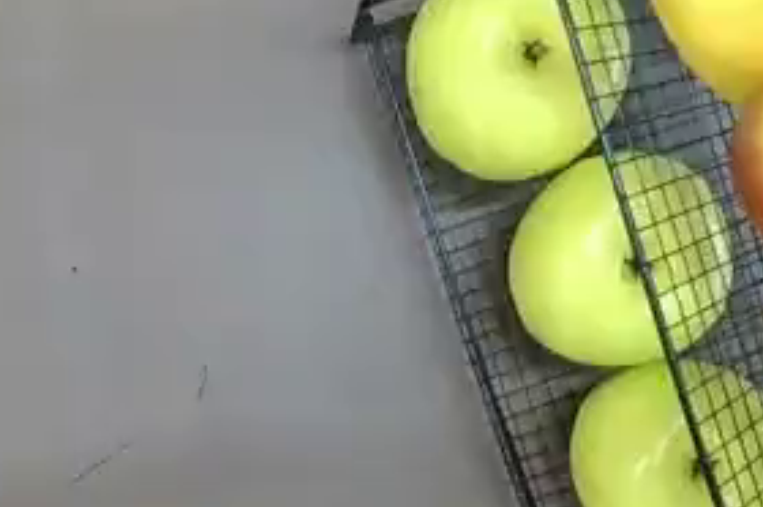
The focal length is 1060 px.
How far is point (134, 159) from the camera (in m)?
0.602
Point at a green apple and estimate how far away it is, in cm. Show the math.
Pixel: (491, 69)
Edges: (407, 66), (628, 66)
Apparent size = 628 - 407 = 221 px
Physical size ≈ 10.6 cm
Depth = focal length · physical size / apparent size = 1060 · 10.6 / 221 = 50.8 cm
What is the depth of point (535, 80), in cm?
50.2
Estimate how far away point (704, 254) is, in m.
0.508
